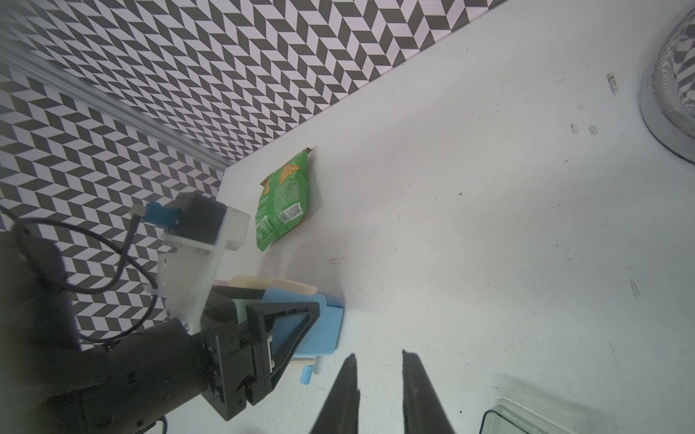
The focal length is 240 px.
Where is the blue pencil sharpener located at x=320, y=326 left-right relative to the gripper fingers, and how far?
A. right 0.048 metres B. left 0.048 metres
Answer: B
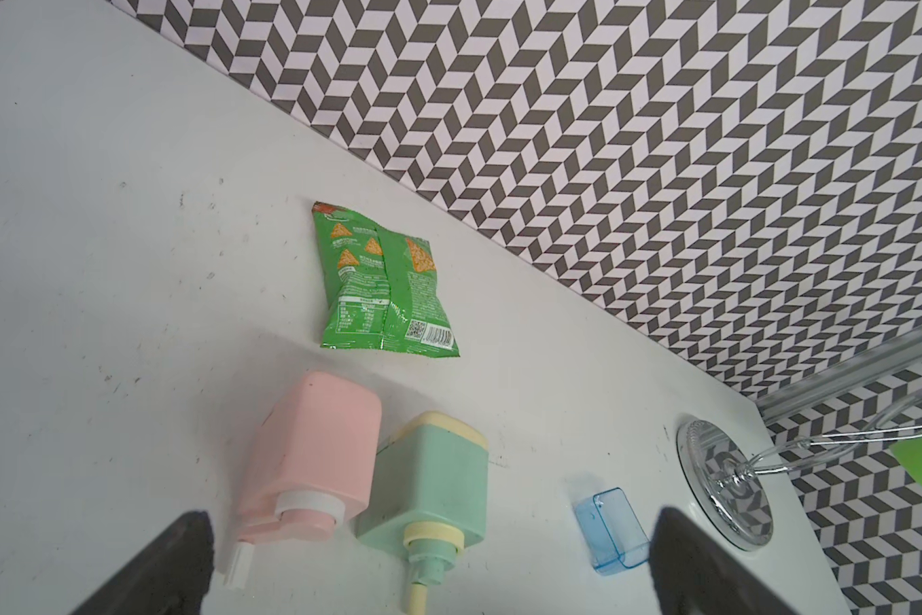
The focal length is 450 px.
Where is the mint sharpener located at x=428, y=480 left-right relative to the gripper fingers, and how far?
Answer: right 0.014 metres
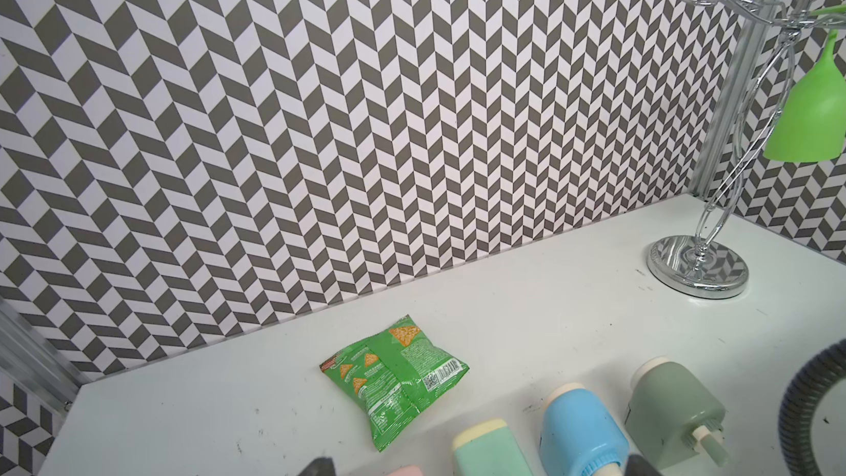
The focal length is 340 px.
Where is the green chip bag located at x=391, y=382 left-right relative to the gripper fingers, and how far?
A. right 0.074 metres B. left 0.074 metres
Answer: B
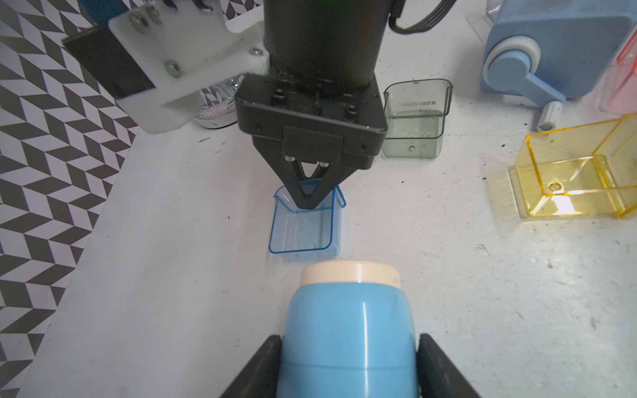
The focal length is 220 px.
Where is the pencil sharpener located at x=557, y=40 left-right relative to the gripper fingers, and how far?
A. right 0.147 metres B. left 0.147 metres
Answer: A
